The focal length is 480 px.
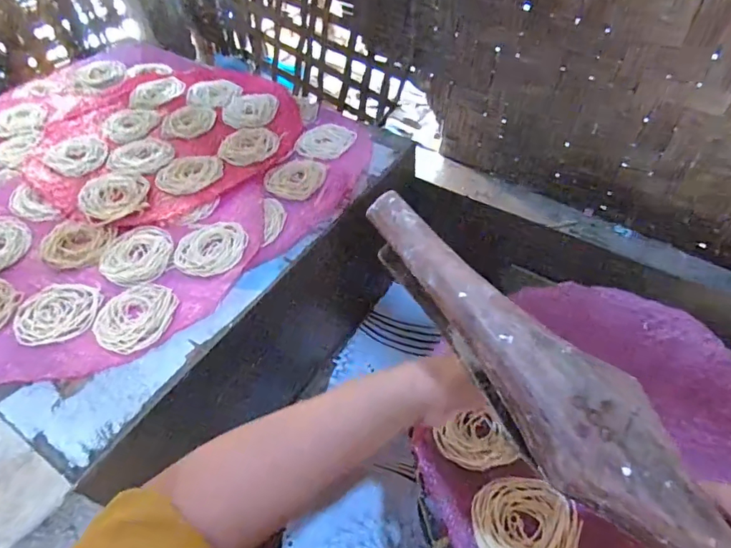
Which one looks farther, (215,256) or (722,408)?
(215,256)

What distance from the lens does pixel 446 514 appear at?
38.0 centimetres

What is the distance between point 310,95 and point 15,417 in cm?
64.8

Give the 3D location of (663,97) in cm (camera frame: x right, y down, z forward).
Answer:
(36.1, -21.4, 56.6)

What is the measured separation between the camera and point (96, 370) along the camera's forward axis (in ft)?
1.460

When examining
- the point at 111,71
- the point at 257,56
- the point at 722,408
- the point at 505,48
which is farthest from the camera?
the point at 257,56

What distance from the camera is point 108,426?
1.345 feet

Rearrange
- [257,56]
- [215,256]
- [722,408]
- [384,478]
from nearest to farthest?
1. [722,408]
2. [215,256]
3. [384,478]
4. [257,56]

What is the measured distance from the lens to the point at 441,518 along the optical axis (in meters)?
0.379

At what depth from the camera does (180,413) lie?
0.455 metres

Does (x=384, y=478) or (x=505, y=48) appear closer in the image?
(x=384, y=478)

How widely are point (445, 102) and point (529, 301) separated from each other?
42.9cm

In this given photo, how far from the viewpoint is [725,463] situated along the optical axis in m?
0.398

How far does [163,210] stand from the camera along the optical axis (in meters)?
0.559

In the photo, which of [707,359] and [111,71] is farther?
[111,71]

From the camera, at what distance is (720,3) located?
0.471 meters

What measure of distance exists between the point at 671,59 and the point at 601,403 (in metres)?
0.490

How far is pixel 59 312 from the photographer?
48.4cm

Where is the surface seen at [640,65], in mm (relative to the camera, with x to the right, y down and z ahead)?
(328, -249, 559)

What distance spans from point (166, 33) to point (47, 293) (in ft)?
2.475

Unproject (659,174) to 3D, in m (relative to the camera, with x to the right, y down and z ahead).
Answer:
(0.401, -0.136, 0.637)

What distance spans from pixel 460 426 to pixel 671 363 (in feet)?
0.717

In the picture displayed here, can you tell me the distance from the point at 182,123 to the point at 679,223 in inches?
28.23
